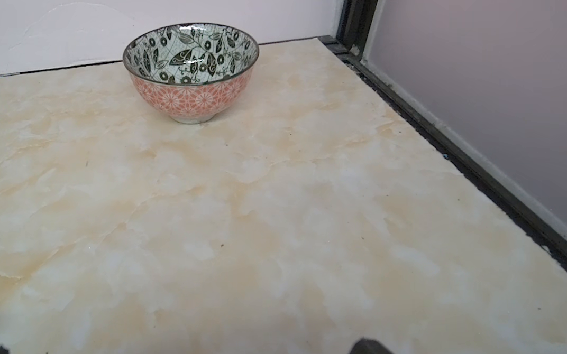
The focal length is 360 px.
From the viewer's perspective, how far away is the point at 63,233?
215 millimetres

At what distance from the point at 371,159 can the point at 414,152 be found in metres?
0.039

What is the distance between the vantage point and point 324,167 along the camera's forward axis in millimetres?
305

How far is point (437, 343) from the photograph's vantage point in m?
0.217

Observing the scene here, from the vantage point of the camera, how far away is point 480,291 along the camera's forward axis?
246mm

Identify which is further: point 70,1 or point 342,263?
point 70,1

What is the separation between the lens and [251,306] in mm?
209

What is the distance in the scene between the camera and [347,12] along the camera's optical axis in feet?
1.703

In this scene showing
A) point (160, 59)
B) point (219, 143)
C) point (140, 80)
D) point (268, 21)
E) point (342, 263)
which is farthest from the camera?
point (268, 21)

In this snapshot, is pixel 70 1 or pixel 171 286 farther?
pixel 70 1

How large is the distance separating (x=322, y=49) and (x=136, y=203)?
314mm

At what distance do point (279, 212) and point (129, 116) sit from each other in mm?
174

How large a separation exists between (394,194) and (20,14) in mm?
440

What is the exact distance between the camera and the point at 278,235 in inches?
9.77

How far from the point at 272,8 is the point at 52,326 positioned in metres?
0.446

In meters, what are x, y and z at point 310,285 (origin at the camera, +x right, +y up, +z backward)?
(0.013, -0.059, -0.226)

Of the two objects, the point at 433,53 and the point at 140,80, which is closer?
the point at 140,80

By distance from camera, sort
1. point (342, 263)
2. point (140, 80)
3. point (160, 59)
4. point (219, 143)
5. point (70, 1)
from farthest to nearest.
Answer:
point (70, 1)
point (160, 59)
point (219, 143)
point (140, 80)
point (342, 263)

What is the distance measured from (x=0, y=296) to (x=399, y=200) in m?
0.274

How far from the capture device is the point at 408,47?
0.468m

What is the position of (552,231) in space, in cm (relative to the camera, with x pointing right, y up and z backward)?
(19.2, -3.7, -33.8)

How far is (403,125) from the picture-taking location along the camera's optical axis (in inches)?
14.24

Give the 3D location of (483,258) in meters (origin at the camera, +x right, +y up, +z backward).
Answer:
(0.115, -0.046, -0.264)
